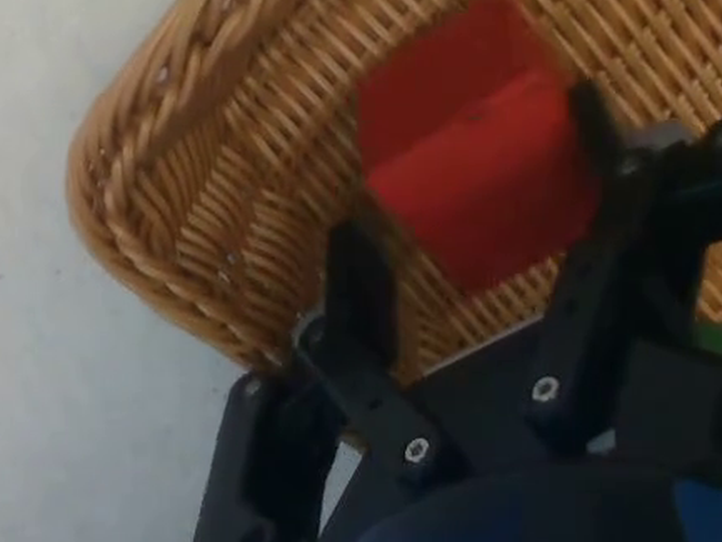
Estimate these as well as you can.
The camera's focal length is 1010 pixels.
### Depth ordering question: point (70, 497) in front of point (160, 207) relative to the camera? Return JSON.
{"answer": false}

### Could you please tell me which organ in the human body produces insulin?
The pancreas

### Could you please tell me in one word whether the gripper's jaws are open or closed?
Open

### closest to cam between point (105, 200) and point (302, 197)? Return JSON.
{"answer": "point (105, 200)"}

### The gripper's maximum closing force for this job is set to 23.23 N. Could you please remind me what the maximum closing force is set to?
23.23 N

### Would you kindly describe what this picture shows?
A dark robotic gripper reaches over a woven tan basket that has a red object in it, on a pale surface.

### Please compare point (112, 132) and point (275, 92) and say which is nearer to the camera. Return JSON.
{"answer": "point (112, 132)"}

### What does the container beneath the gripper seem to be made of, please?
It seems to be made of woven wicker.

